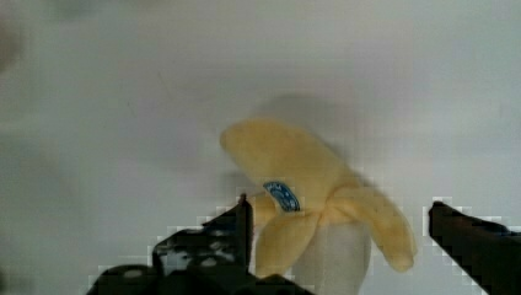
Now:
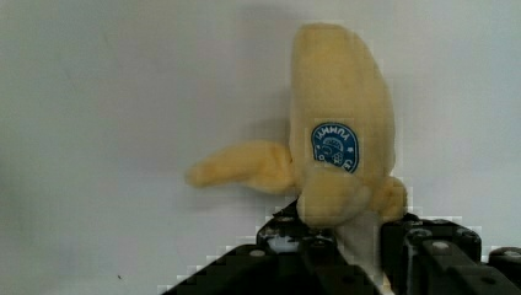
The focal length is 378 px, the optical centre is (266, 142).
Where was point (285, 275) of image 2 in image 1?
on the gripper
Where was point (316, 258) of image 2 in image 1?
on the gripper
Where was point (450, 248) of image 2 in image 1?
on the gripper
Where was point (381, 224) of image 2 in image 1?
moved
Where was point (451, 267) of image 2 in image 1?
on the gripper
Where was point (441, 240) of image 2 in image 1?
on the gripper
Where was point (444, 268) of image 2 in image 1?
on the gripper
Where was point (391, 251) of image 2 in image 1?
on the gripper
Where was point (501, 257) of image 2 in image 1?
on the gripper
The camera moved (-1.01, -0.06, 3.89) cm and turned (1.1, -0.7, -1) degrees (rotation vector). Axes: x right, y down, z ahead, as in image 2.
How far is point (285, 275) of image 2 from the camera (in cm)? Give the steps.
Match in image 1: it moves with the camera, so can't triangulate
Estimated depth ~ 10.6 cm
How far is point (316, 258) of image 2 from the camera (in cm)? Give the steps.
Match in image 1: it moves with the camera, so can't triangulate
Estimated depth ~ 10.5 cm
